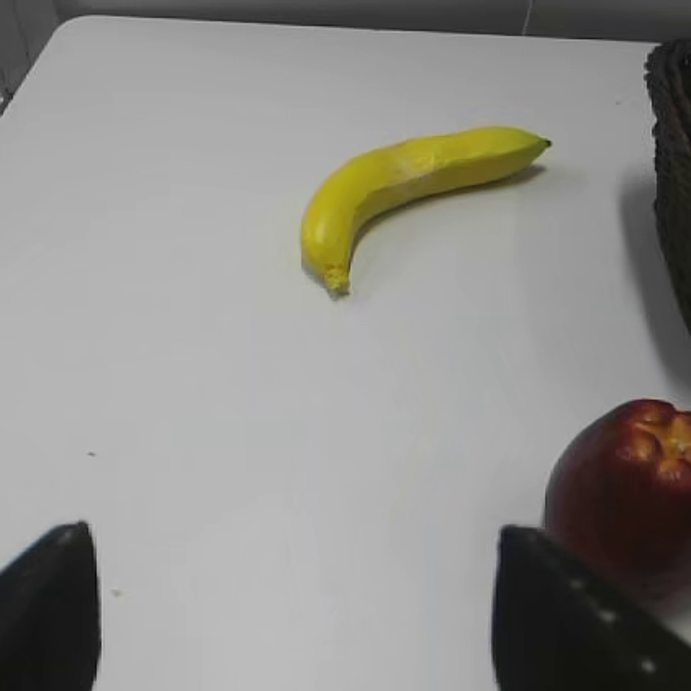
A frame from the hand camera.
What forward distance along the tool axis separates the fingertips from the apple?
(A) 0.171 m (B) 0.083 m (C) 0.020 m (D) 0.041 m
A
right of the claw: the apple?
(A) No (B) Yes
B
